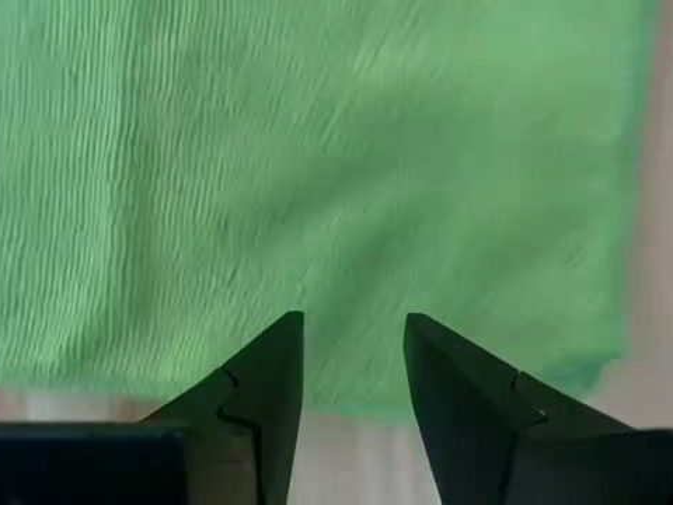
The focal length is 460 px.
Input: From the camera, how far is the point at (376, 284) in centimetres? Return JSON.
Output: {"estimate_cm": 14.4}
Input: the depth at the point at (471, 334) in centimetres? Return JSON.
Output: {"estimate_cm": 14.4}
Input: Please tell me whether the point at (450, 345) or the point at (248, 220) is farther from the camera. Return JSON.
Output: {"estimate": "point at (248, 220)"}
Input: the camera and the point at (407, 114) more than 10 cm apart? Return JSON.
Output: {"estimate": true}
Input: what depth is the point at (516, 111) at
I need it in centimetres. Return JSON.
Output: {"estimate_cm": 14.6}
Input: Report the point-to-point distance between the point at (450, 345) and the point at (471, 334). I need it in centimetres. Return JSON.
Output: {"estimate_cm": 6.2}
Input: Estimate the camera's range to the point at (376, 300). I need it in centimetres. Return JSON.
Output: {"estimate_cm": 14.4}
